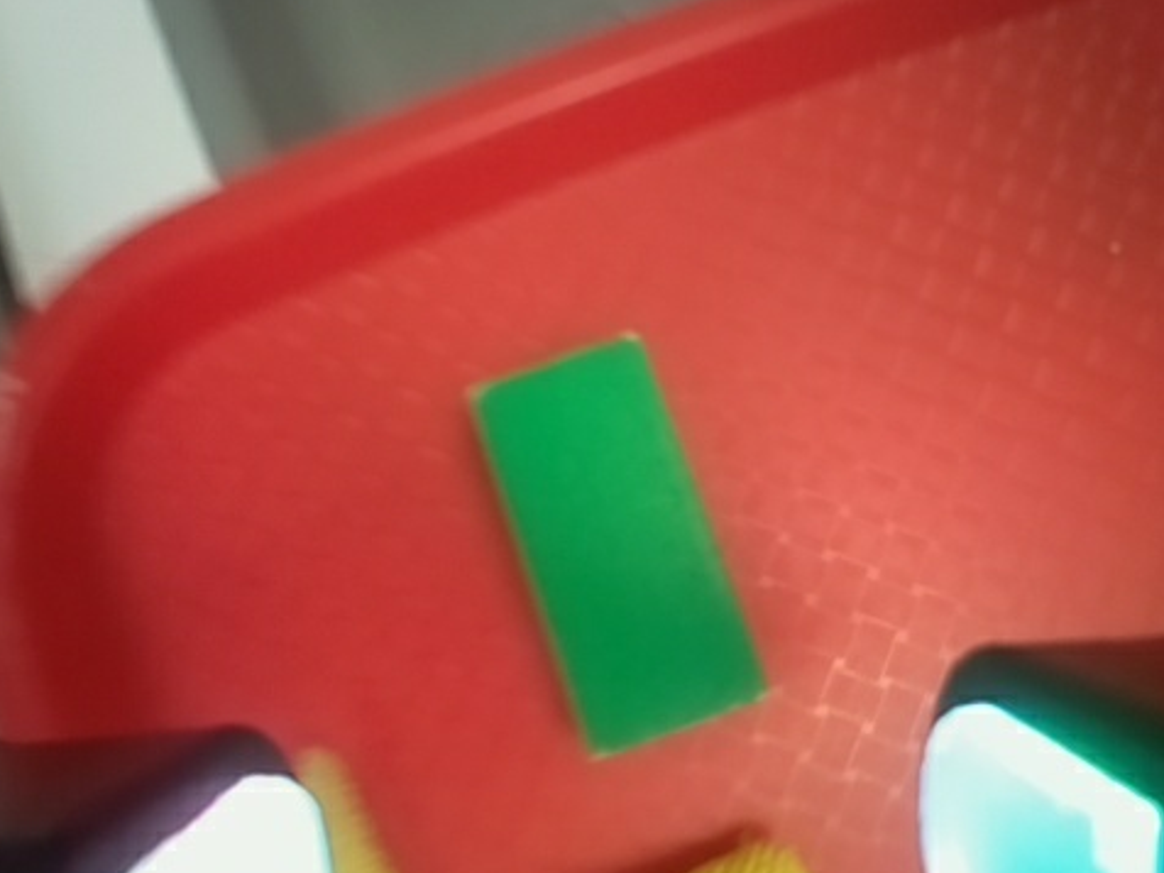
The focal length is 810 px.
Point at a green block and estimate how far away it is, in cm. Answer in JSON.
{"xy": [646, 627], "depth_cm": 12.3}
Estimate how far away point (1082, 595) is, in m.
0.139
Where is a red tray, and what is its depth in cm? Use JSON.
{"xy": [1011, 228], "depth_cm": 14.7}
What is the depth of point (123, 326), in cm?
13.4
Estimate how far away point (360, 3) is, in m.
0.154
